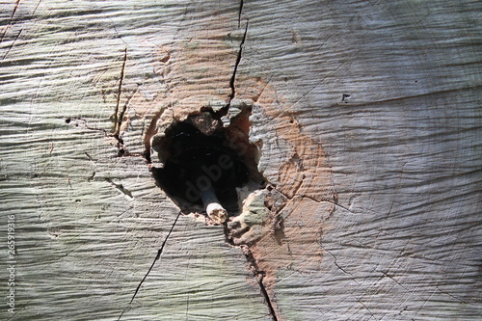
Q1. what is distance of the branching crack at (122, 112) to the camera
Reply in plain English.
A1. It's about 0.298 metres away.

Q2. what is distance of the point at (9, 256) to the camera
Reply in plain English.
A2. It's about 0.312 metres away.

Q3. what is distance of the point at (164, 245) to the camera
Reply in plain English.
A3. It's about 0.303 metres away.

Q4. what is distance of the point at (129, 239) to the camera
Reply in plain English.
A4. It's about 0.304 metres away.

